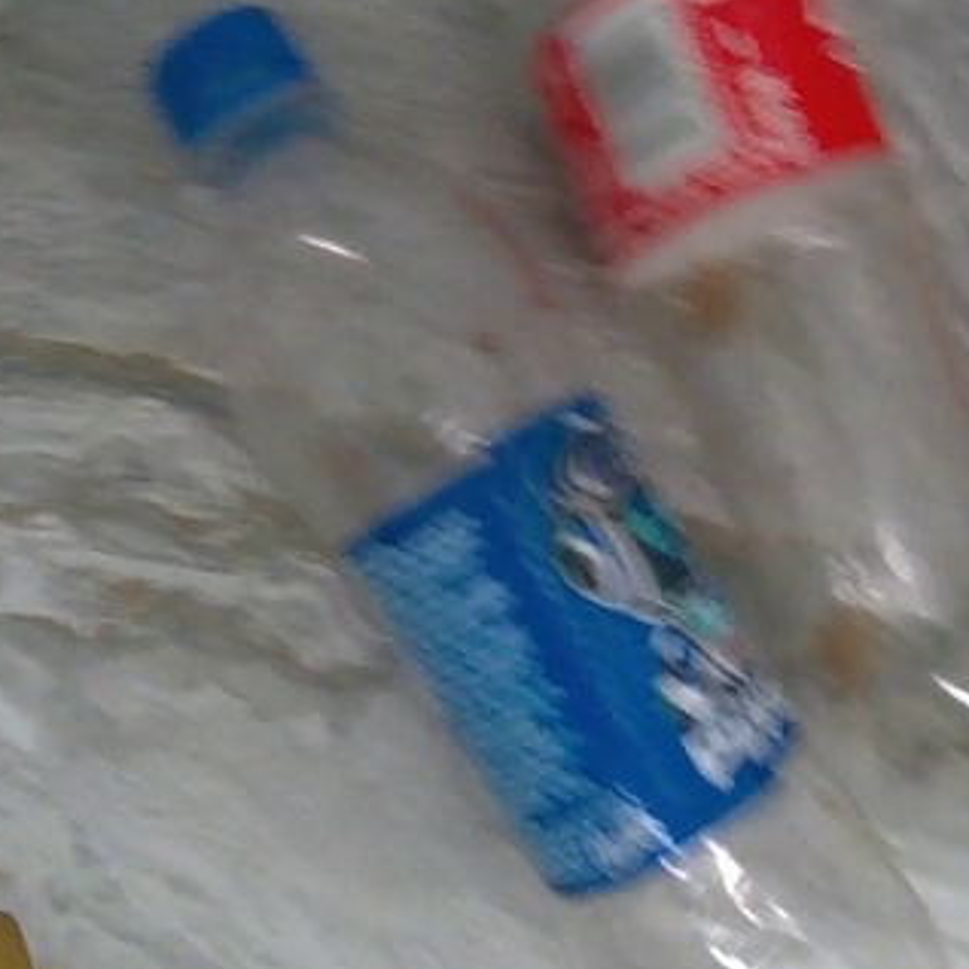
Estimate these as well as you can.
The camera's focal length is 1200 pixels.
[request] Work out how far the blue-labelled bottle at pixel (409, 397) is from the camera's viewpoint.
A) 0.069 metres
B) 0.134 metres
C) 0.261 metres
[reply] C
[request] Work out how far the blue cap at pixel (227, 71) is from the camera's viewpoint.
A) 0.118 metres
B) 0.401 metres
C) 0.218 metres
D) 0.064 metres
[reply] C
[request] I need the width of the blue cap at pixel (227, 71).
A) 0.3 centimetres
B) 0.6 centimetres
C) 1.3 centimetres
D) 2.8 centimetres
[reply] D
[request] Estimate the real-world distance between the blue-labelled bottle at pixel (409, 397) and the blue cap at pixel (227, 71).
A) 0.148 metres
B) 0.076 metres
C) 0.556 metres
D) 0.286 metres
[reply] B
